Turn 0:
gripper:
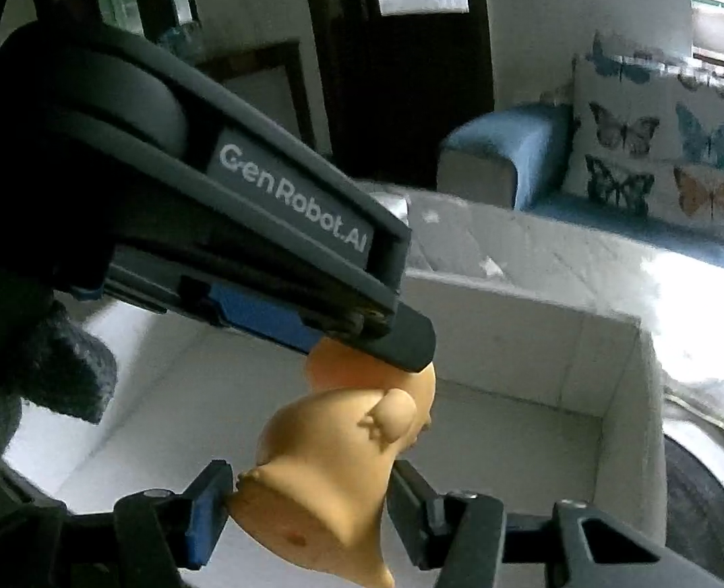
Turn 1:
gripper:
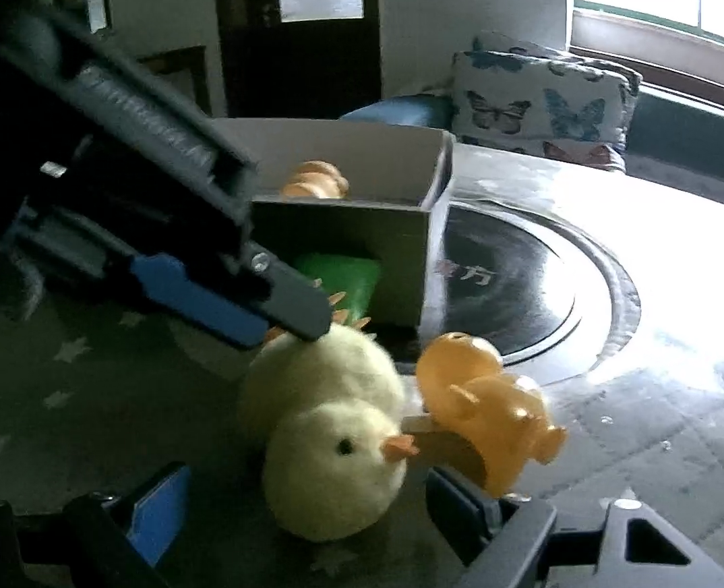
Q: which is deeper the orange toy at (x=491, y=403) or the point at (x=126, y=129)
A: The orange toy at (x=491, y=403).
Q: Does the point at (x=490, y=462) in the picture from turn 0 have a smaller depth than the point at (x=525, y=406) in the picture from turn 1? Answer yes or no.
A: No.
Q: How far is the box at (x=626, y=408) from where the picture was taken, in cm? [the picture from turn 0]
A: 20.5 centimeters.
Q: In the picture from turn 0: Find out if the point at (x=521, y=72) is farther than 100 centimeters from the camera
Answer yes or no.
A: Yes.
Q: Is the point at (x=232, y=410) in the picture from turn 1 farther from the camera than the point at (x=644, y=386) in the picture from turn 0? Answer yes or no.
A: Yes.
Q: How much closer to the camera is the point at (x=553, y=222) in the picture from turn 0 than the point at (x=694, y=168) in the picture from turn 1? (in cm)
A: 102.7 centimeters.
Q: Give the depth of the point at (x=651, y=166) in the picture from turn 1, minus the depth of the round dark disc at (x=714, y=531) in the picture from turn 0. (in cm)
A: 137.7 centimeters.
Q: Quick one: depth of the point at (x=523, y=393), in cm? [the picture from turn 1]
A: 16.9 centimeters.
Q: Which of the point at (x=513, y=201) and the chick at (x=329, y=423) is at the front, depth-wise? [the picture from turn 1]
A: The chick at (x=329, y=423).
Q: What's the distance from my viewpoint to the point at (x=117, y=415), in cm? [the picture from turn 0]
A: 26.7 centimeters.
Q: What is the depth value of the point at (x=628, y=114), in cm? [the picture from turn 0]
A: 123.0 centimeters.
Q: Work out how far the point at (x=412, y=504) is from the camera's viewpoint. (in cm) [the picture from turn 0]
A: 10.4 centimeters.
